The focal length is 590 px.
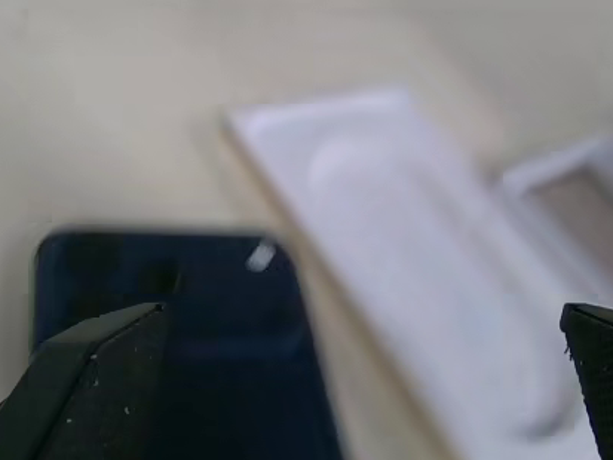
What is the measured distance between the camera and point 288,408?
150 millimetres

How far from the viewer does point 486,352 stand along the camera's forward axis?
0.609 ft

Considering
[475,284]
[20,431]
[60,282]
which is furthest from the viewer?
[475,284]

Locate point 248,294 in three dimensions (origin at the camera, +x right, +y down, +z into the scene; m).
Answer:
(-0.016, 0.019, 0.167)

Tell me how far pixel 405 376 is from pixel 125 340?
0.11 m

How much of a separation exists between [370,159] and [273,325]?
8.9 cm

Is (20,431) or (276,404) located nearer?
(20,431)

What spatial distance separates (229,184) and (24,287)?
7.2 cm

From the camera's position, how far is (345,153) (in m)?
0.22

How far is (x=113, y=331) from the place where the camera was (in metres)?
0.08

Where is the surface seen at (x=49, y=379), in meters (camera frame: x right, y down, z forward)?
(-0.030, 0.017, 0.067)

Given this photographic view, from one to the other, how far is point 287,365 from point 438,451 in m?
0.05

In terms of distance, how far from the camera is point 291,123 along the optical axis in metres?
0.23

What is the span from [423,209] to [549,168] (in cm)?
7.9

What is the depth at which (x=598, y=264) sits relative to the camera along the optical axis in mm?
229

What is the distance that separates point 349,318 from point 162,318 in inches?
3.44

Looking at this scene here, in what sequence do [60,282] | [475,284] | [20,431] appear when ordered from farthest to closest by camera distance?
[475,284] → [60,282] → [20,431]

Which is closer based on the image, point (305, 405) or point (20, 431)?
point (20, 431)

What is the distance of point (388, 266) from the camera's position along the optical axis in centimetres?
19.5

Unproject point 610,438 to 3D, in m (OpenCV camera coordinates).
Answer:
(0.045, 0.031, 0.084)

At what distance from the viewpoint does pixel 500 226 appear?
8.87 inches

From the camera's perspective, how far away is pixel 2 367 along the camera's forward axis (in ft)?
0.45

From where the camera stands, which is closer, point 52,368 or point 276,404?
point 52,368
